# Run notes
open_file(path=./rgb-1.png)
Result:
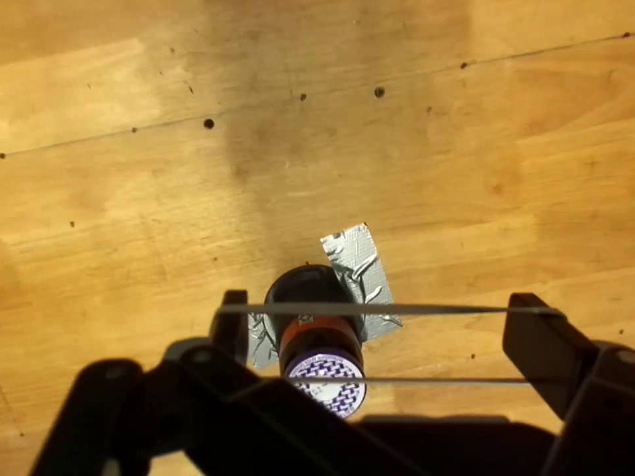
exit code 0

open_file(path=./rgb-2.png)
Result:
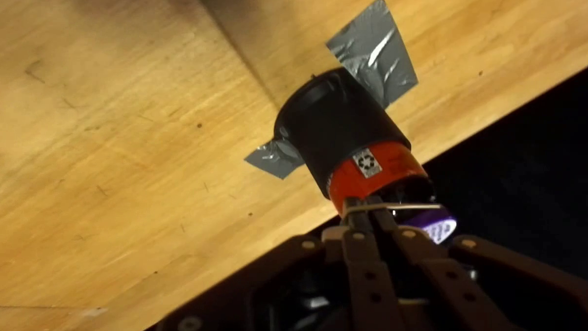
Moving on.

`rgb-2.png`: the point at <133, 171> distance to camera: 11 inches
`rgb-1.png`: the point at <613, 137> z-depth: 19 inches
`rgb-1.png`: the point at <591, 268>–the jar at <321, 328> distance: 12 inches
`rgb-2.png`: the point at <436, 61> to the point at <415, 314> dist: 12 inches
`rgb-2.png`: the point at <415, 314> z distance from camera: 4 inches
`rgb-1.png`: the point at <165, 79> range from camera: 17 inches
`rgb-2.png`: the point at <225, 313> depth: 4 inches
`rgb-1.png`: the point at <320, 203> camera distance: 19 inches
